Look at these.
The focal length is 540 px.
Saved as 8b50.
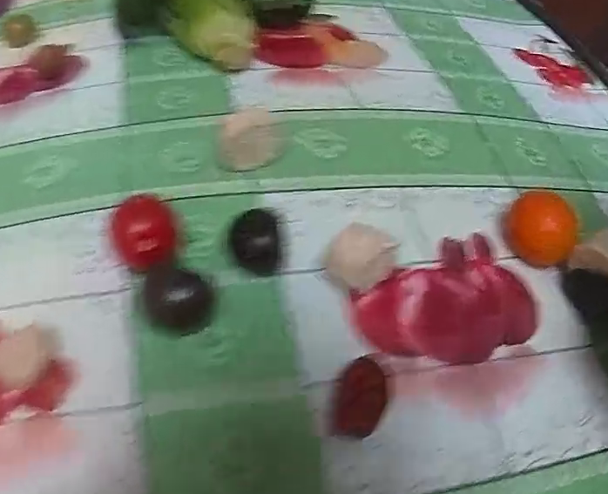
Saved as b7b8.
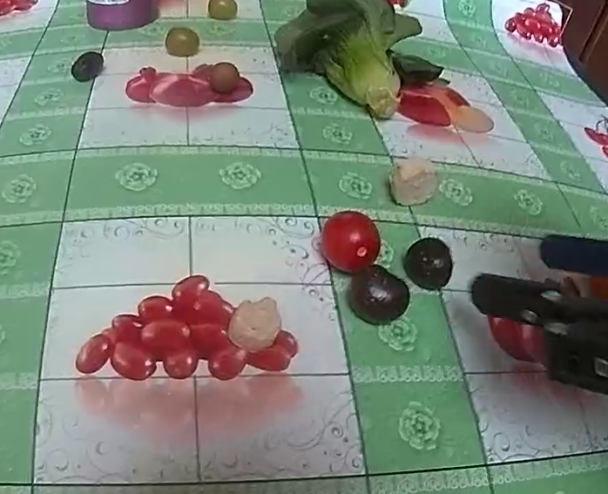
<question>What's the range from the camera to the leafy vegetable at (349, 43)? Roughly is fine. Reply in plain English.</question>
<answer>36 cm.</answer>
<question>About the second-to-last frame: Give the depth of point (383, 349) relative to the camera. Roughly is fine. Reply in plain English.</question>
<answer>Approximately 20 cm.</answer>
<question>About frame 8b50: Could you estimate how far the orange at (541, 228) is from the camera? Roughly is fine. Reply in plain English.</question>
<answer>It's about 22 cm away.</answer>
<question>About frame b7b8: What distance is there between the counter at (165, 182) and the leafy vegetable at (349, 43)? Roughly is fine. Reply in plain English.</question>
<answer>roughly 17 cm</answer>
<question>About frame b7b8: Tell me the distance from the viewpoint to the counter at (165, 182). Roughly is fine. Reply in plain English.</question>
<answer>29 cm from the camera.</answer>
